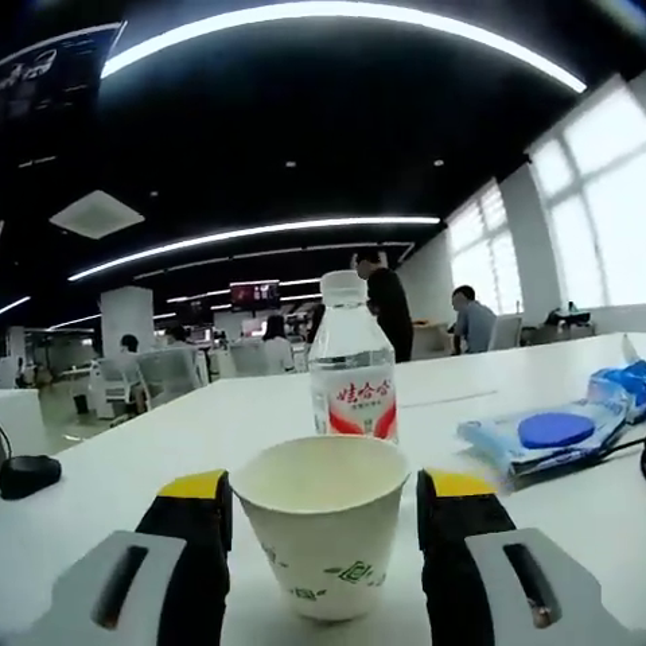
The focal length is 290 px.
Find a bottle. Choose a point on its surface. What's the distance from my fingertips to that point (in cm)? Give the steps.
Where the fingertips would meet: at (326, 451), depth ≈ 12.4 cm
Bottle: at (350, 360), depth ≈ 17.6 cm
Ahead = object depth - fingertip depth = 17.6 - 12.4 = 5.2 cm
Right of the fingertips ≈ 1.4 cm
Down from the fingertips ≈ -3.9 cm
Total distance = √(ahead² + right² + down²) = √(5.2² + 1.4² + (-3.9)²) = 6.6 cm
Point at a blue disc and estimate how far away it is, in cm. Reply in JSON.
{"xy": [547, 429], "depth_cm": 22.9}
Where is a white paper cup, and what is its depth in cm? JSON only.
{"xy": [334, 532], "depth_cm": 7.8}
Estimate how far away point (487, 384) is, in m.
0.551
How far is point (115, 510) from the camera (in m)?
0.171
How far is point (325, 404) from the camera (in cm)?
18.0
